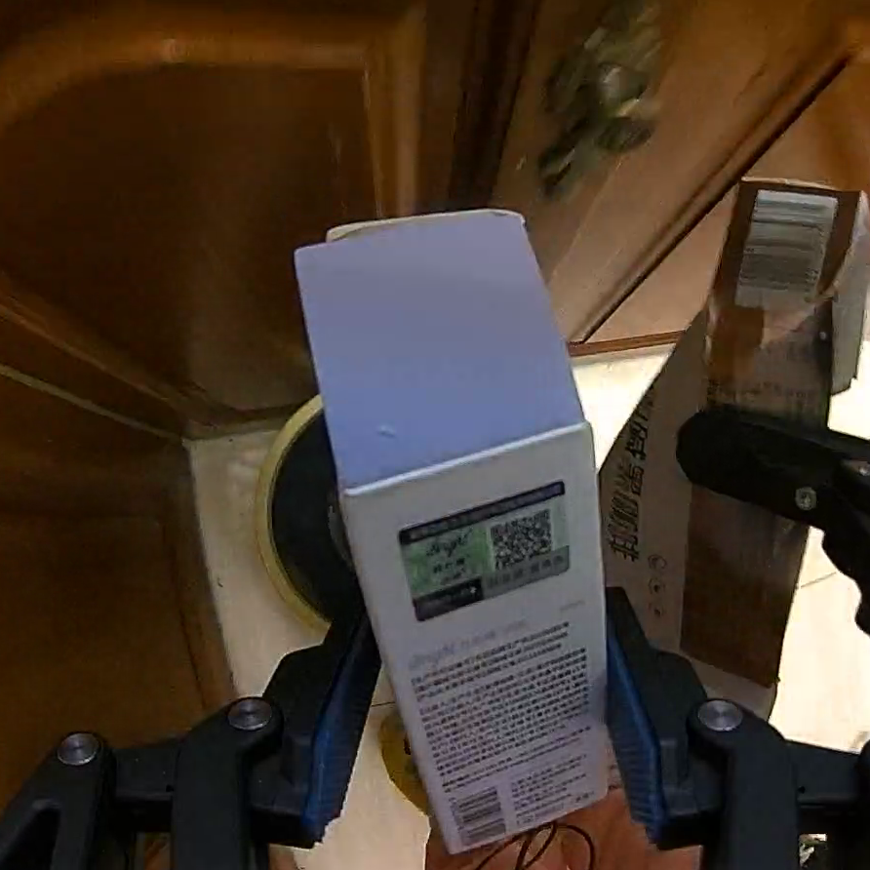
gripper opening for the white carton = 3.2 cm.
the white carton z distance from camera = 7.0 cm.
